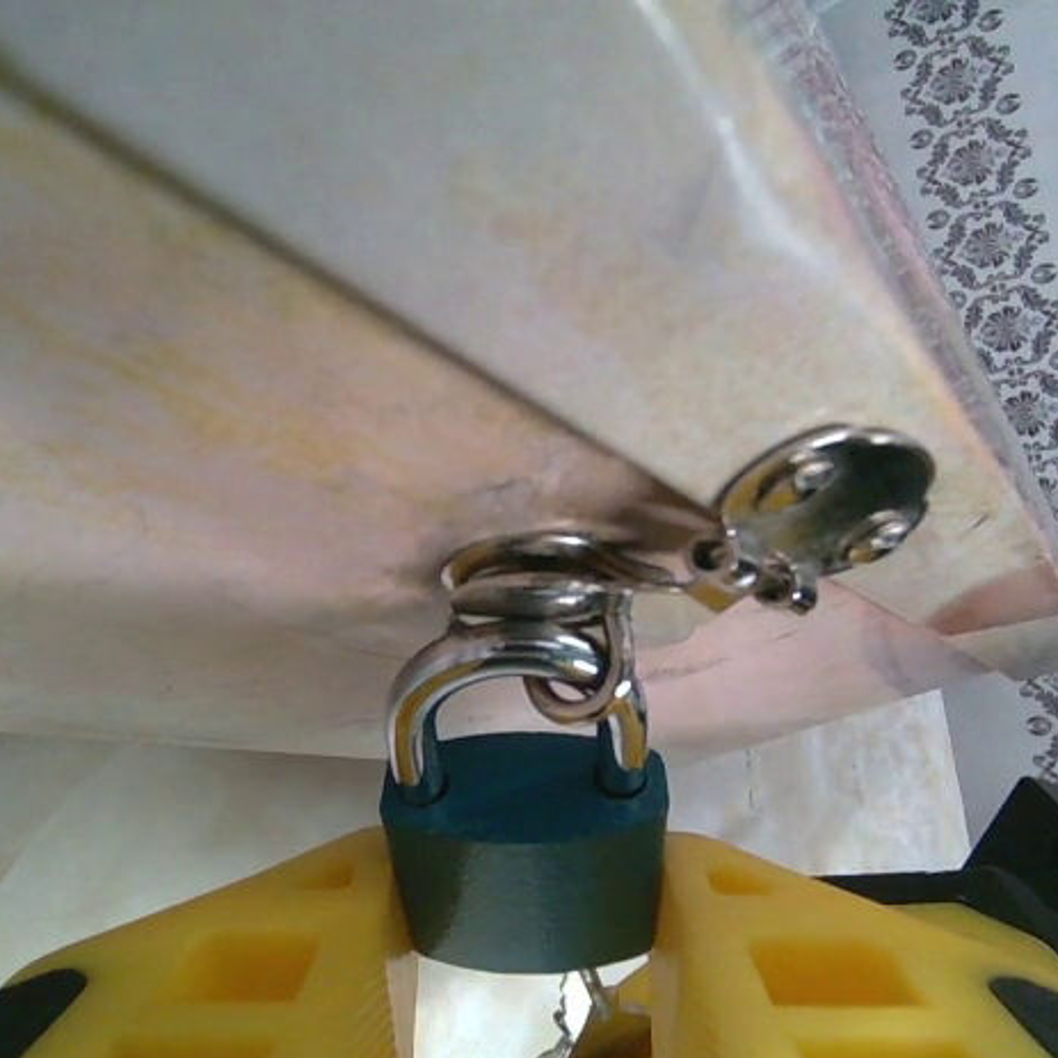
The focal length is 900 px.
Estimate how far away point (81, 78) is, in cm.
3.5
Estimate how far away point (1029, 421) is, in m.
0.601
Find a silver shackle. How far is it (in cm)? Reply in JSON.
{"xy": [499, 650], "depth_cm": 6.8}
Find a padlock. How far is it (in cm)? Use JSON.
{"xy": [524, 835], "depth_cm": 7.5}
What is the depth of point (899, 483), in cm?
6.3
